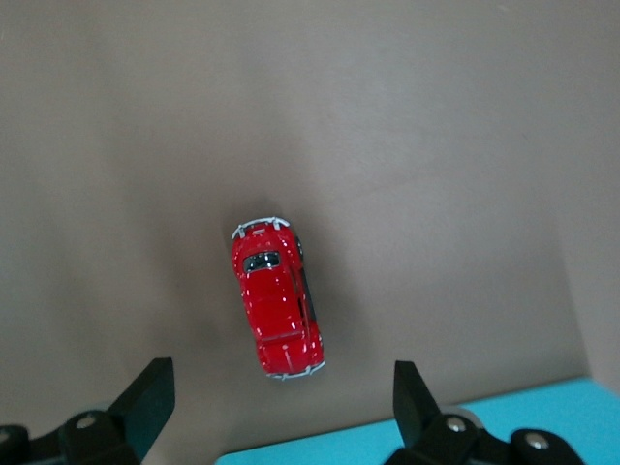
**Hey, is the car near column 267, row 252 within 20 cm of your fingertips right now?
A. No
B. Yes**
B

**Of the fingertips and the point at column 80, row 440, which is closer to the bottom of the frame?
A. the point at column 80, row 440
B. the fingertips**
A

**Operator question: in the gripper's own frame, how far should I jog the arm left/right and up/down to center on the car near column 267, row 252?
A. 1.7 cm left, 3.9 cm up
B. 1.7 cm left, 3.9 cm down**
A

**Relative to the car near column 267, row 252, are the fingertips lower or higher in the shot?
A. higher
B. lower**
B

